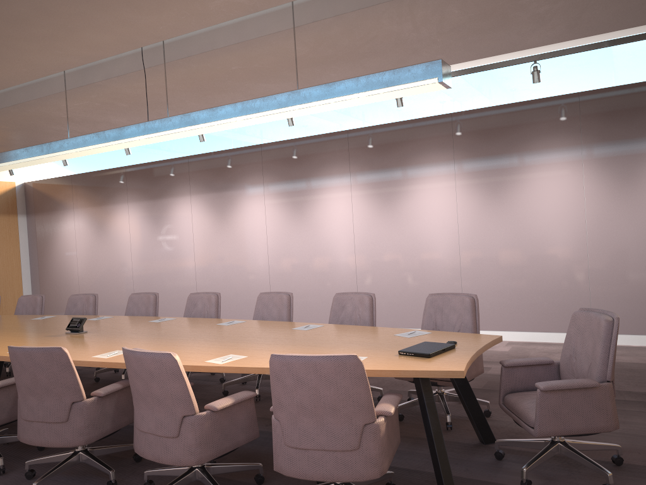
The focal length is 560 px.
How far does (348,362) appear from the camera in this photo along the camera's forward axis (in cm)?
265

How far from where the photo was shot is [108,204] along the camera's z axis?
424 inches

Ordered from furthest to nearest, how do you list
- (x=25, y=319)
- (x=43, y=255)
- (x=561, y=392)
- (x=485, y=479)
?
(x=43, y=255), (x=25, y=319), (x=485, y=479), (x=561, y=392)

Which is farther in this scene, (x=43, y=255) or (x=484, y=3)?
(x=43, y=255)

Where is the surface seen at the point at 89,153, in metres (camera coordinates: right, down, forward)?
(-2.13, -0.82, 5.11)

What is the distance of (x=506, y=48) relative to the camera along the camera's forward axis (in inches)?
199

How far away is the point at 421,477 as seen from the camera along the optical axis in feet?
11.2

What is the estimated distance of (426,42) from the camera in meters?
4.75

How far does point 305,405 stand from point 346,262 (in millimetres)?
5649

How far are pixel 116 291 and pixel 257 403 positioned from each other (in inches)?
257

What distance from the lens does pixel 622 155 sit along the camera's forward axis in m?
6.53

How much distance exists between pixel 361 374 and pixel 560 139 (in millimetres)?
5331

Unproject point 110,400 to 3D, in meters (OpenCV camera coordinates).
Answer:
(-1.38, 1.02, 3.61)

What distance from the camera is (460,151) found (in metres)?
7.44

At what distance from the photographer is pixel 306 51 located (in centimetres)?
479

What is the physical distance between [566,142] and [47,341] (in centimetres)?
607

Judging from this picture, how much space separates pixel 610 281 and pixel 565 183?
129cm

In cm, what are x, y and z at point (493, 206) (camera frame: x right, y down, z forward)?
(222, -47, 727)

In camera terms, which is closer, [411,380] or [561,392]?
[561,392]

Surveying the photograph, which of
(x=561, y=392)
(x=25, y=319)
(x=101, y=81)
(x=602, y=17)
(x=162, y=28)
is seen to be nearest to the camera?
(x=561, y=392)

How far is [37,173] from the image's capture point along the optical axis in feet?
40.4

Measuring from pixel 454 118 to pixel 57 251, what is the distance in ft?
28.0

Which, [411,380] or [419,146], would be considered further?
[419,146]
